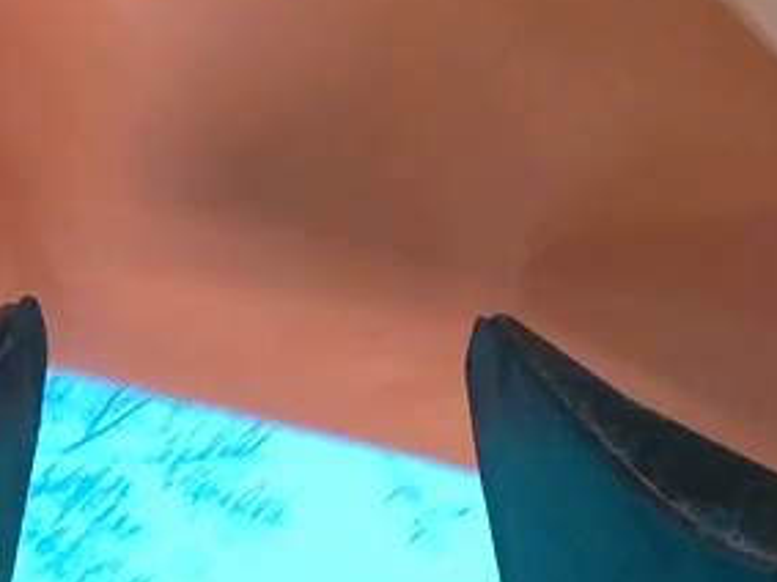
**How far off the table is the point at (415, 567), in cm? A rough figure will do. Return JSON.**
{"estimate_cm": 0}

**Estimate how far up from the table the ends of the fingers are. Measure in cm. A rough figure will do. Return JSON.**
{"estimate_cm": 6}

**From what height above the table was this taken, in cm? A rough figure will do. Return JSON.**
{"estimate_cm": 19}

